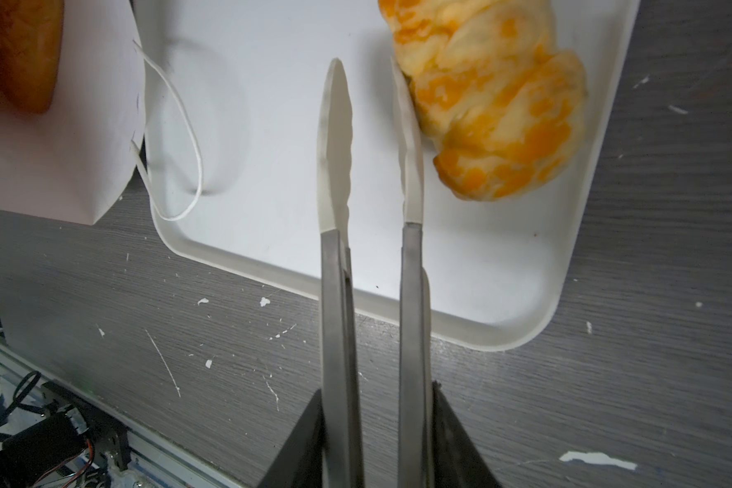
As pictured, is the white tray at 246,50 to the right or the left of the gripper fingers? -> left
Would the gripper fingertips undershoot the white tray at 246,50 given a forward move of 40 centimetres? -> No.
With the white tray at 246,50 as reference, answer right or left: where is the paper bag at 100,108 in the image? -> left
